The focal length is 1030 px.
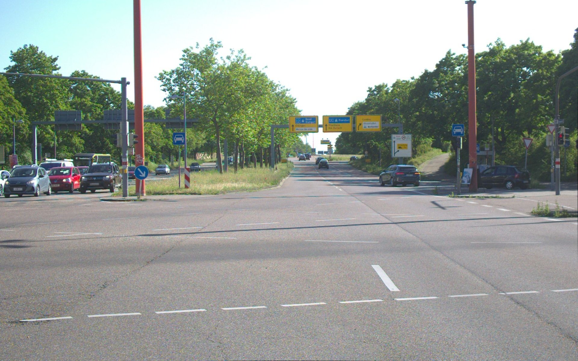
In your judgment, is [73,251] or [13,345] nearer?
[13,345]

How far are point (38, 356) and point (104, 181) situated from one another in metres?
46.6

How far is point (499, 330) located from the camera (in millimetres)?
9859

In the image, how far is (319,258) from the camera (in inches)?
660

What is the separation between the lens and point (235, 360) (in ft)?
27.0

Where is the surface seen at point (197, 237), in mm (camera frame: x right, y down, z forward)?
(-1839, 1236, 21217)

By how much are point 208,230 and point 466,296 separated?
11889 millimetres

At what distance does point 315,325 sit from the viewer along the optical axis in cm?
1011

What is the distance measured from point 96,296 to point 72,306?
2.22ft

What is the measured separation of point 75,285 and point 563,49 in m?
64.4

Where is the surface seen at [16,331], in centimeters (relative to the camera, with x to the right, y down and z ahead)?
(-254, 144, 969)

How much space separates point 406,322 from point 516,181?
51.6 meters

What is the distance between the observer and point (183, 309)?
11.1 meters

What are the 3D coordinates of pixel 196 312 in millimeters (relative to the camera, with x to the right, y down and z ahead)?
(-955, 1422, 10866)

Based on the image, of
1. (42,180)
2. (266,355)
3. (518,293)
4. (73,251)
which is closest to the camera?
(266,355)

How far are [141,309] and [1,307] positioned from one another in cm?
156

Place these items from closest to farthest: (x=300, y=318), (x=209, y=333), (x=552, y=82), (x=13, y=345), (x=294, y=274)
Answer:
1. (x=13, y=345)
2. (x=209, y=333)
3. (x=300, y=318)
4. (x=294, y=274)
5. (x=552, y=82)

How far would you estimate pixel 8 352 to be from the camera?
8.63m

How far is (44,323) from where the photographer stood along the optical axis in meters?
10.3

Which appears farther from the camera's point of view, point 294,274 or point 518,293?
point 294,274

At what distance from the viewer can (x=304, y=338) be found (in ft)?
30.7

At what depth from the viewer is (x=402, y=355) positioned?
27.9ft

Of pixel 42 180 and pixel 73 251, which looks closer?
pixel 73 251
